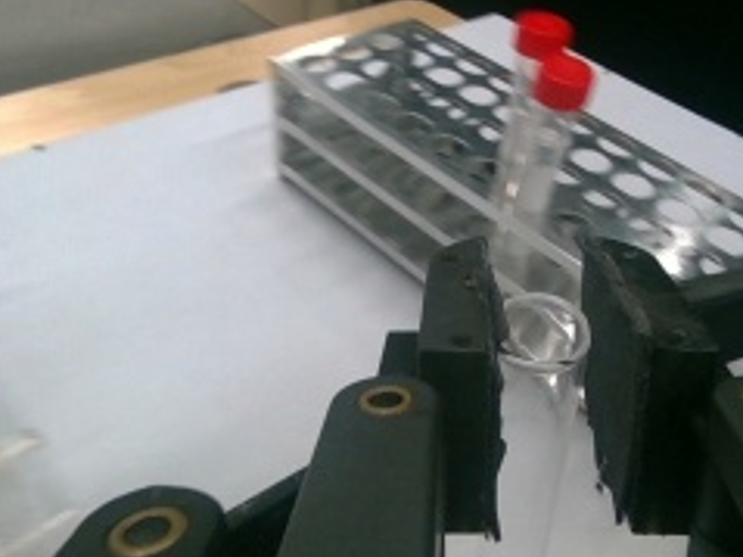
**For a 2 inches opening, is the red cap at (564, 82) narrow enough? True or false?**
True.

